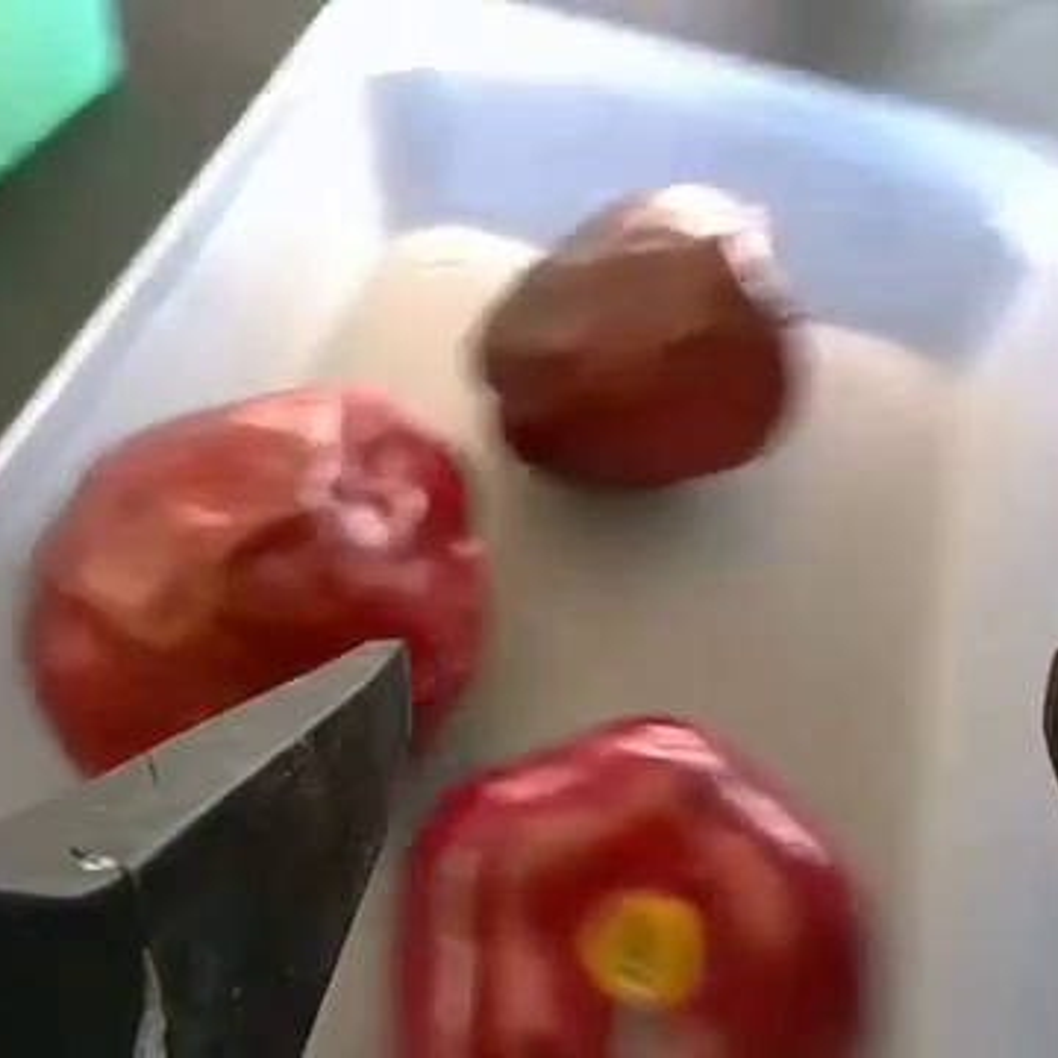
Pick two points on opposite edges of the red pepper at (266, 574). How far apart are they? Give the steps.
True span ~ 6.3 cm
Endpoints: (32, 592), (480, 559)
Span in the image = sqrt((480 - 32)**2 + (592 - 559)**2) = 449 px
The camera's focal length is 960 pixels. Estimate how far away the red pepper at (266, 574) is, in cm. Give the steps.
Depth = focal length * true span / span in the image = 960 * 6.3 / 449 = 13.5 cm
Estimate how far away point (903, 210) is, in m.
0.240
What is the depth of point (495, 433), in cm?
20.7
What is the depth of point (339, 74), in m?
0.213
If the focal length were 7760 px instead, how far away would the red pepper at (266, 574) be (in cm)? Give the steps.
Depth = focal length * true span / span in the image = 7760 * 6.3 / 449 = 108.9 cm
